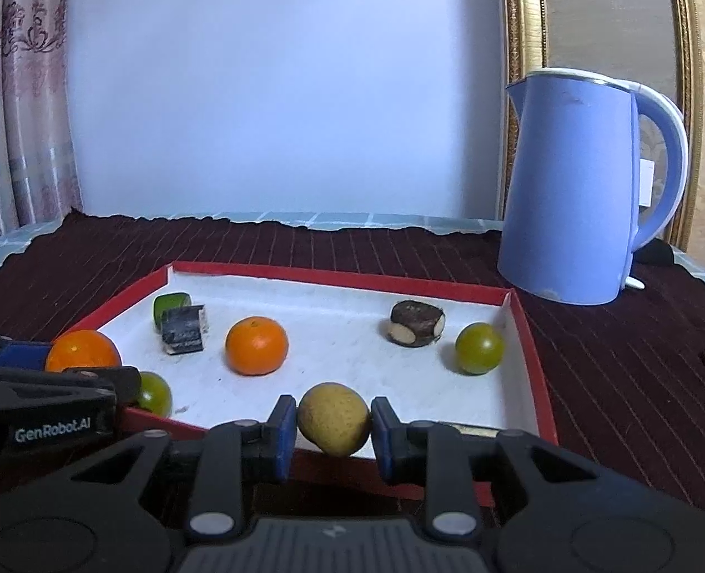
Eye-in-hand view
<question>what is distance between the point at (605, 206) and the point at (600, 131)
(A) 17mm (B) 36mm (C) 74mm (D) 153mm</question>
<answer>C</answer>
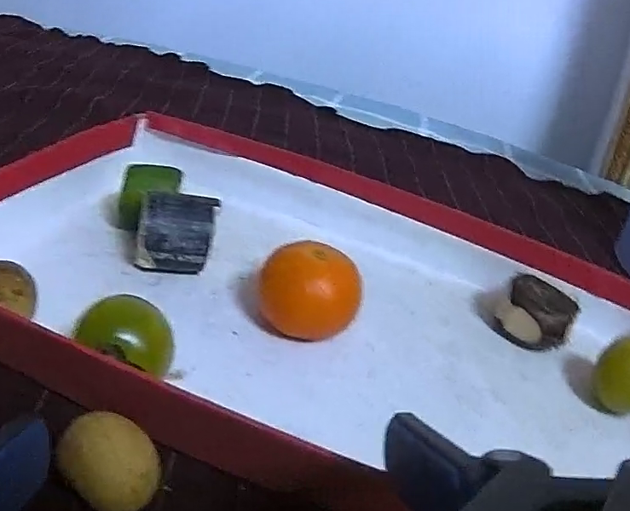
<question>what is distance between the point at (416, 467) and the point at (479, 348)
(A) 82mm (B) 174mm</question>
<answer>B</answer>
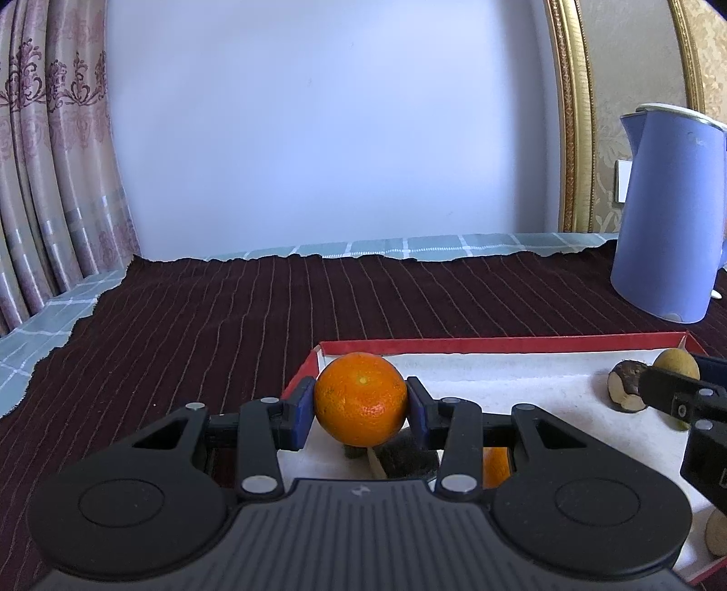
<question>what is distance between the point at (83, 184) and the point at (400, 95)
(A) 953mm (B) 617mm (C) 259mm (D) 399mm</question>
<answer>A</answer>
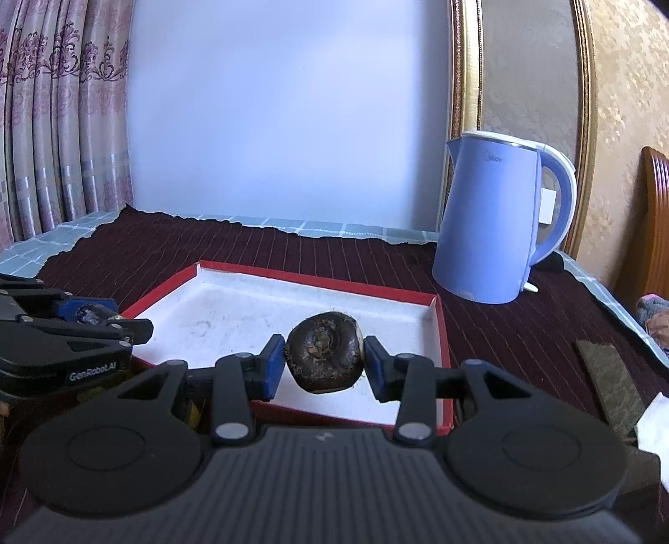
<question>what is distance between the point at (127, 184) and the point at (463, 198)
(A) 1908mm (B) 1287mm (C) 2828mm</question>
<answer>B</answer>
